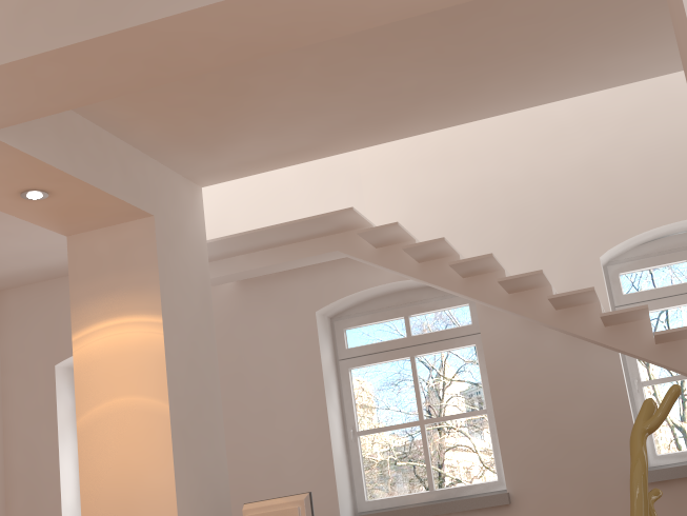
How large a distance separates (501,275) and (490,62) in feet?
5.49

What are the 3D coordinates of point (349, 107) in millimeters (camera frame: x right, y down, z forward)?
(41, -918, 5728)

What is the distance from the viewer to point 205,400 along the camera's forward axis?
6118mm

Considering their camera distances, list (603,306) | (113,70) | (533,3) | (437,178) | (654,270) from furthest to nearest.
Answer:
(654,270) → (437,178) → (603,306) → (533,3) → (113,70)

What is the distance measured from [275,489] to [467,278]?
2335 mm

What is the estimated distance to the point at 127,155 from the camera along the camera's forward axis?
230 inches

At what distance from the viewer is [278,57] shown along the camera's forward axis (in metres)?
5.01

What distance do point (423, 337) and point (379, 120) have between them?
2.25 m

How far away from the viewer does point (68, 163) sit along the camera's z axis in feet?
17.1

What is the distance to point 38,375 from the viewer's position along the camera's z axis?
8.30m

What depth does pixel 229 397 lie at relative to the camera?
25.1ft

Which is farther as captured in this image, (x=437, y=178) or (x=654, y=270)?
(x=654, y=270)

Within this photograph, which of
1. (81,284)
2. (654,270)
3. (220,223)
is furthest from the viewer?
(654,270)

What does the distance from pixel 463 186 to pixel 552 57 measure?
2.11 metres

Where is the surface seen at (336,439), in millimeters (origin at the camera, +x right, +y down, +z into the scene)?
(-55, 1434, 7405)

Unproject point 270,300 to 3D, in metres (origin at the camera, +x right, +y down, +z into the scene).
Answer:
(-0.59, 0.35, 7.72)

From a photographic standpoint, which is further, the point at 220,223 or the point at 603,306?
the point at 220,223

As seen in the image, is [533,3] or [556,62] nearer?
[533,3]

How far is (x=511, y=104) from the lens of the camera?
5962 mm

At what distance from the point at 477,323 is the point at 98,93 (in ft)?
13.1

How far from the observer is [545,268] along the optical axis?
23.0 ft

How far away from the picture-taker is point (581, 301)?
607cm

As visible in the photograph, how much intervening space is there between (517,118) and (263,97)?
2645 mm
